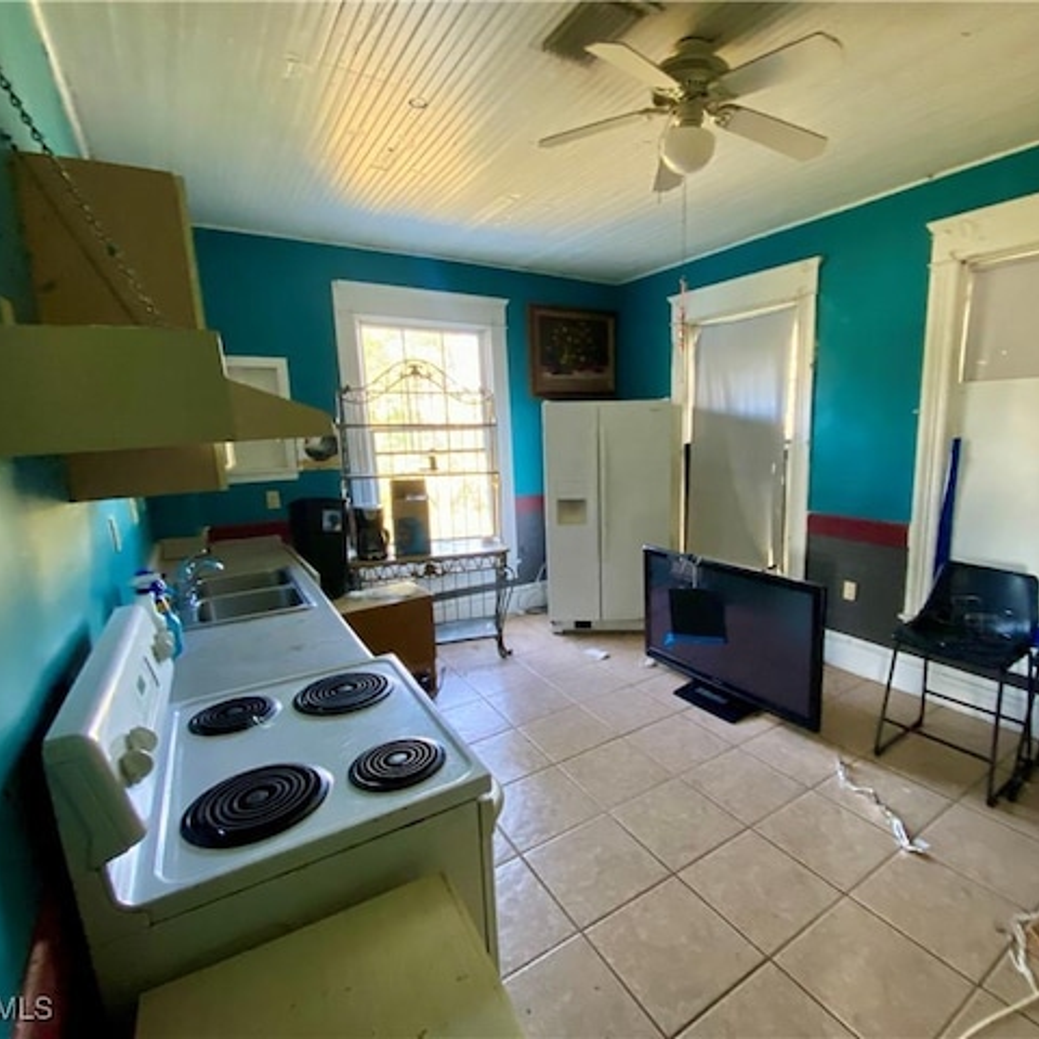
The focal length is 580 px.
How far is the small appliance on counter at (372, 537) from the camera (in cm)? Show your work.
Endpoints: (369, 506), (371, 561)
True span ≈ 31.9 cm
Span in the image = sqrt((371 - 369)^2 + (561 - 506)^2) = 55 px
Depth = focal length * true span / span in the image = 580 * 31.9 / 55 = 336.4 cm
